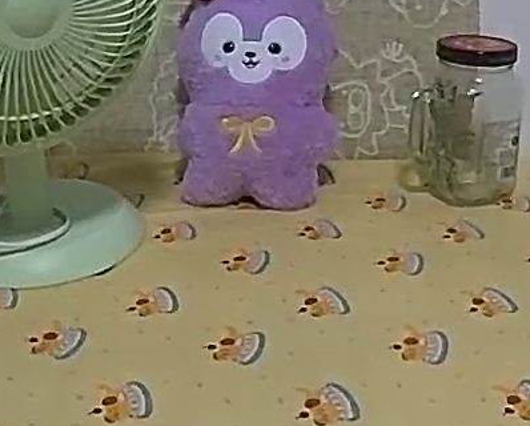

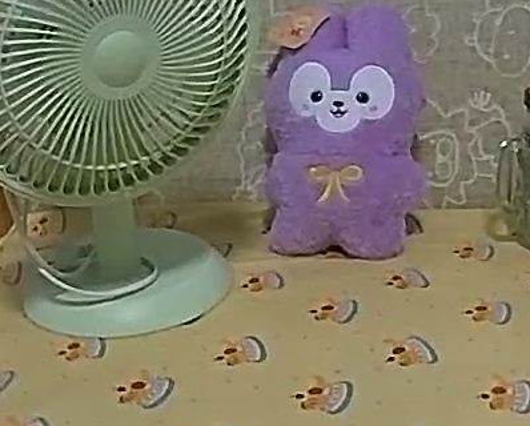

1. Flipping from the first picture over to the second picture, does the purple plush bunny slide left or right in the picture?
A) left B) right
B) right
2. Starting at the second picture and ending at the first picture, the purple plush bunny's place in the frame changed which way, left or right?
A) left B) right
A) left
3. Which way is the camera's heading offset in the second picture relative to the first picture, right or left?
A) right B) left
B) left
